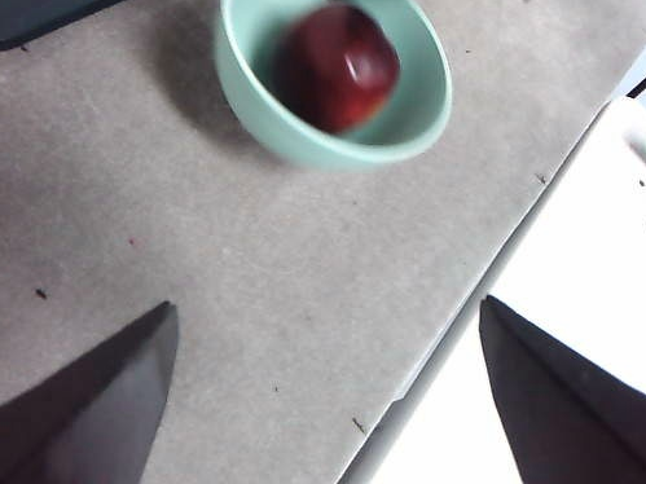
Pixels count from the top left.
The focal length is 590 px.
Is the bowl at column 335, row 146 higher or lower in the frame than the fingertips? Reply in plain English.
The bowl at column 335, row 146 is higher in the frame.

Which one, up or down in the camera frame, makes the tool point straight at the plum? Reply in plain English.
As shown by the wrist cam, the gripper reaches the plum in aim by moving up.

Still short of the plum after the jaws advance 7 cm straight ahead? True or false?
True

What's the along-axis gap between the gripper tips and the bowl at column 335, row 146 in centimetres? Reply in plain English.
Only counting the approach direction, the bowl is forward of the fingertip plane by 15 cm.

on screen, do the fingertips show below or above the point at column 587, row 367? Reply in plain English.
In the picture, the fingertips are above the point at column 587, row 367.

